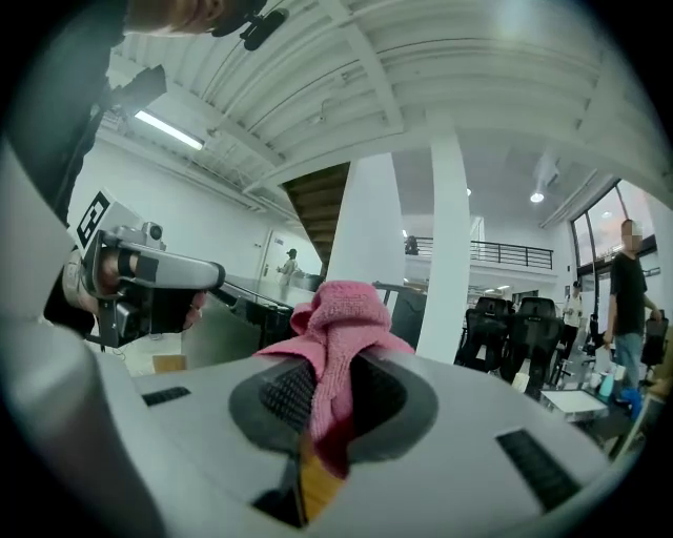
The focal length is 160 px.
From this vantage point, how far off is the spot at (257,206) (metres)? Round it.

approx. 3.06 metres

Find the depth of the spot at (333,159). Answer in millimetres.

approx. 1644 millimetres

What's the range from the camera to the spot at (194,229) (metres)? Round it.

approx. 2.40 metres

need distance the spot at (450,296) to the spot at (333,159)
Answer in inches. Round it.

approx. 70 inches

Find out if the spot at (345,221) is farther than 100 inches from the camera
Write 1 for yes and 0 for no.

0

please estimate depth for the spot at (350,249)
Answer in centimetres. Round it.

approx. 163 centimetres

